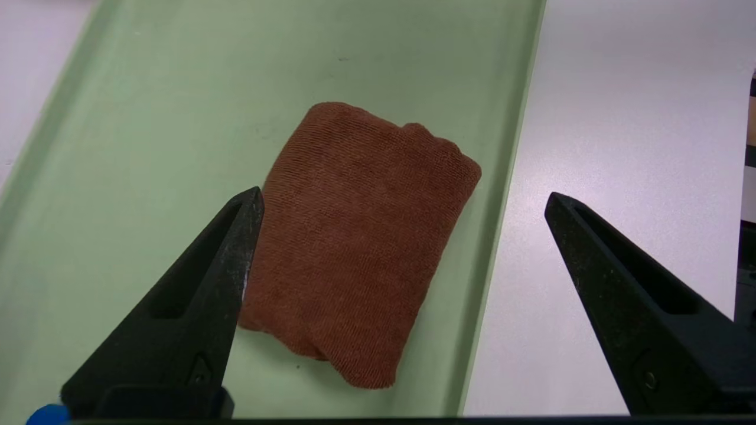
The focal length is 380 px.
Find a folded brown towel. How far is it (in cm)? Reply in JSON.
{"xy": [360, 247], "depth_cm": 16.1}
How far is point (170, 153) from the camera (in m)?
0.23
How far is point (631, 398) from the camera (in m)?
0.08
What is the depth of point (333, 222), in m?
0.16
